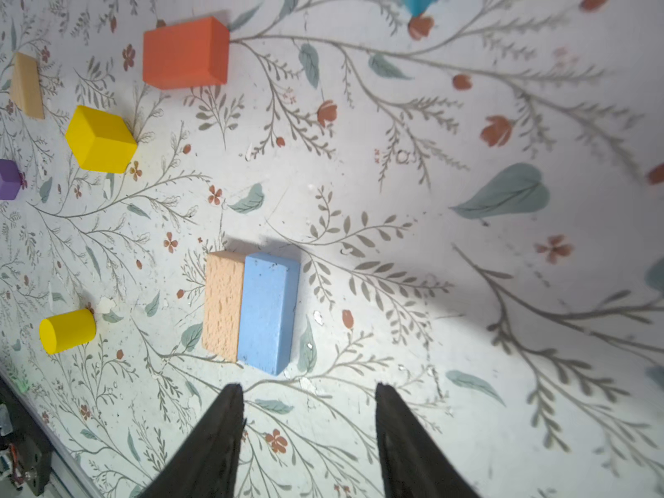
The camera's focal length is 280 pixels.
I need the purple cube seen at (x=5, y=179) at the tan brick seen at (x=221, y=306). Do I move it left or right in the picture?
Right

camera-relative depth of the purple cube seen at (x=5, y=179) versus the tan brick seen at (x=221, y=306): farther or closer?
Farther

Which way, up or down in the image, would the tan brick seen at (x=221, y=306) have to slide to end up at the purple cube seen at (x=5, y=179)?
Up

